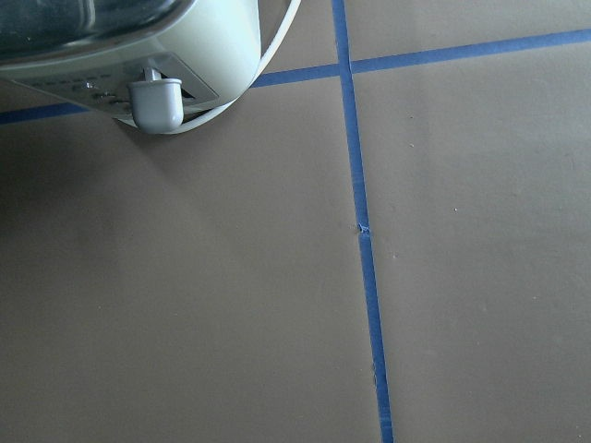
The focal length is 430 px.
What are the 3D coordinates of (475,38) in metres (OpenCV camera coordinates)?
(0.141, -0.146, 0.337)

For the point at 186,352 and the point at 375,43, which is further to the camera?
the point at 186,352

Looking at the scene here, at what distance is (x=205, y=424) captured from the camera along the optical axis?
1.204 feet

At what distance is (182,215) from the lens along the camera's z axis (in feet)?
1.174

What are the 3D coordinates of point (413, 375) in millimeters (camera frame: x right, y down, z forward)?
(97, 125, 356)

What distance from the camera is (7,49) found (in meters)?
0.177

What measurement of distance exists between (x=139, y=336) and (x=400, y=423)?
0.758ft

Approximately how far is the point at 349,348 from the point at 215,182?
0.177m

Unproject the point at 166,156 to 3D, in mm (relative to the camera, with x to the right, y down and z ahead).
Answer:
(-107, -56, 355)

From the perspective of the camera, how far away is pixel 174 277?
36.1 cm

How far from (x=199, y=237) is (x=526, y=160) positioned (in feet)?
0.889

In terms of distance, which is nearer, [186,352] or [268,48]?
[268,48]

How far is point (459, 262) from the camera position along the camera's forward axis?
348mm

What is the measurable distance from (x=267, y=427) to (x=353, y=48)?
12.67 inches

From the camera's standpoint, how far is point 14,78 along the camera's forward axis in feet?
0.660

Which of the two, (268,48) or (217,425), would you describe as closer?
(268,48)

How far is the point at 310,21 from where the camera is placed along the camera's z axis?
34.3 centimetres

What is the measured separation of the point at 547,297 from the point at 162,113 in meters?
0.321

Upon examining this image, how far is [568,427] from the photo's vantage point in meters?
0.351

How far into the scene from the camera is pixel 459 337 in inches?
13.86

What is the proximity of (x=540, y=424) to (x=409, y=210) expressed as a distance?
20.7 centimetres
